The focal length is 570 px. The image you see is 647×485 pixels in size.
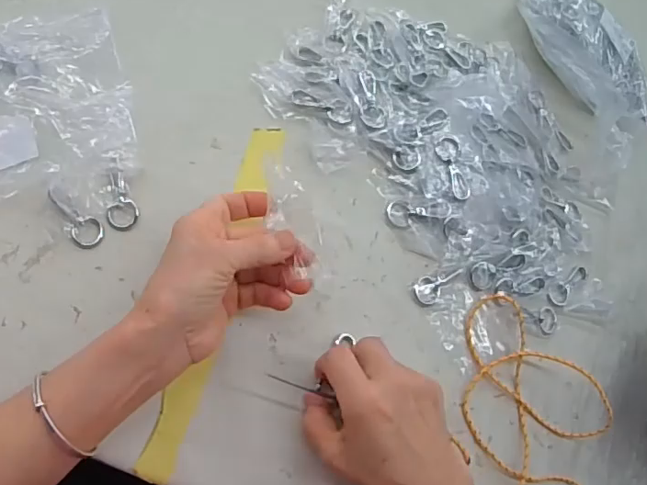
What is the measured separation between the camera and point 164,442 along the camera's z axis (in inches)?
13.04

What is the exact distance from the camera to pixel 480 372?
406mm

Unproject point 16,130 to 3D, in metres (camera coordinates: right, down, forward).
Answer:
(-0.214, -0.079, 0.350)

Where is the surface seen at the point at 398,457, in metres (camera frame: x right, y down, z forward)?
(0.047, 0.119, 0.301)

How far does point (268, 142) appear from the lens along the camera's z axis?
1.335 ft

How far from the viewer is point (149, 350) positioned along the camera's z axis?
0.918 ft

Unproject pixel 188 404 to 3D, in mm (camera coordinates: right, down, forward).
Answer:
(-82, 104, 341)

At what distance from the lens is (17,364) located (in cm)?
31.6

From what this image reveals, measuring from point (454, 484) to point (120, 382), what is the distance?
0.201m

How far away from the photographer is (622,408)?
45.4 cm

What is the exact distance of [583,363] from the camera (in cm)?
44.8

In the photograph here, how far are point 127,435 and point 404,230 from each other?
242mm

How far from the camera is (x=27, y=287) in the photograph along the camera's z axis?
1.079 feet

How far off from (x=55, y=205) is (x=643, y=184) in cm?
55.9

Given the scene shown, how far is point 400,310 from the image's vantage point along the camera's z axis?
40.6 cm

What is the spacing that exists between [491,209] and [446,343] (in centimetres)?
10.8
